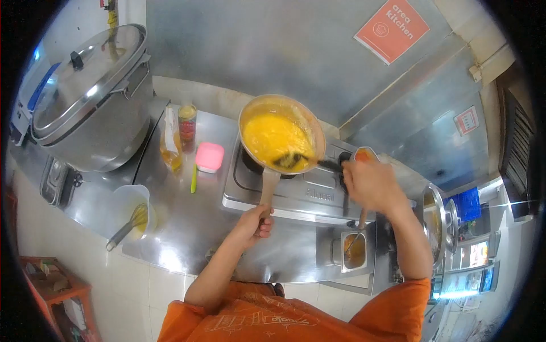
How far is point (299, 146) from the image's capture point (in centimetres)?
60.7

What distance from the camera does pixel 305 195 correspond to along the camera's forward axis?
64.7 centimetres

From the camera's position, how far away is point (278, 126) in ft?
2.022

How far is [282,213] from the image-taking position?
0.651m

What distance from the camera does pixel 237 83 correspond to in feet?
2.514

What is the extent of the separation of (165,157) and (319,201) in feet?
1.963

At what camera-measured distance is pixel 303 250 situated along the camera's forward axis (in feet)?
2.278

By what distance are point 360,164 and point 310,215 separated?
44.4cm

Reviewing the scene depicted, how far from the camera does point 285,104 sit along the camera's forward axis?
632mm

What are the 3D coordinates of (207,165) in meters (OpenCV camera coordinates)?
(-0.237, -0.038, 0.603)

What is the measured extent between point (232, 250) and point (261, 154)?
30.8 cm

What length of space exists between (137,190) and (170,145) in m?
0.153

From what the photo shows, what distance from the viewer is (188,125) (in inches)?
22.51

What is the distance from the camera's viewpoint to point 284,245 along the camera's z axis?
0.667 metres

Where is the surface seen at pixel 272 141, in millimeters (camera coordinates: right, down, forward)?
(-1, -115, 584)

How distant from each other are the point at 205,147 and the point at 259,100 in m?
0.266

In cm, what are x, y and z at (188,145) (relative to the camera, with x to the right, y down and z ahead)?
(-35.4, -12.6, 66.3)
